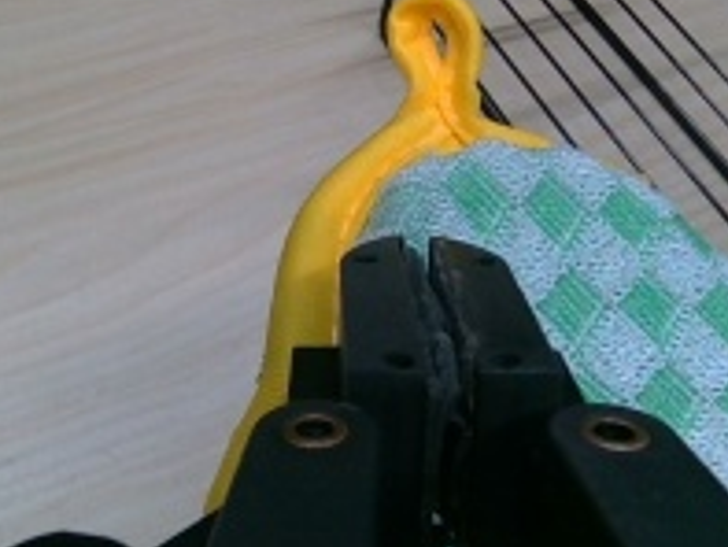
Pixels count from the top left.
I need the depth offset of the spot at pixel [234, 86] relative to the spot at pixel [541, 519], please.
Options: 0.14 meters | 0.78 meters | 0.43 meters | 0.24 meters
0.24 meters
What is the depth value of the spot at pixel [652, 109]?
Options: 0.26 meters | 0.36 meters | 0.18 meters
0.36 meters
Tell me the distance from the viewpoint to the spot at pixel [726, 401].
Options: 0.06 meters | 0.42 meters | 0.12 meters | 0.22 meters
0.12 meters
